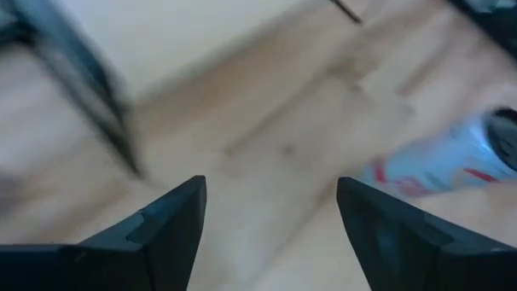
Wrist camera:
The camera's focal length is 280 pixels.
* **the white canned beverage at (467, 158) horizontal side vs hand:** right
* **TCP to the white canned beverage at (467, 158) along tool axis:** 3.9 inches
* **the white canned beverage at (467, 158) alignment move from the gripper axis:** right by 6.4 inches, down by 1.2 inches
